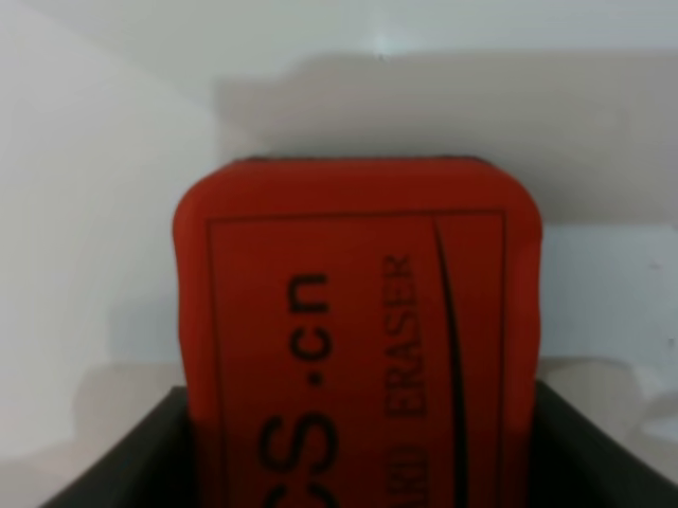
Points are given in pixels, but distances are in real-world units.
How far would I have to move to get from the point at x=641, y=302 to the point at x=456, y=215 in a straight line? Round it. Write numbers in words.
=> Four centimetres.
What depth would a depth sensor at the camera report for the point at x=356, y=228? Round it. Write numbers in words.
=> Nine centimetres.
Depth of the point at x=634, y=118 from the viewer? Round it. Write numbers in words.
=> Eleven centimetres.
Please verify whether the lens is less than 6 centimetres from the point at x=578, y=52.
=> No.
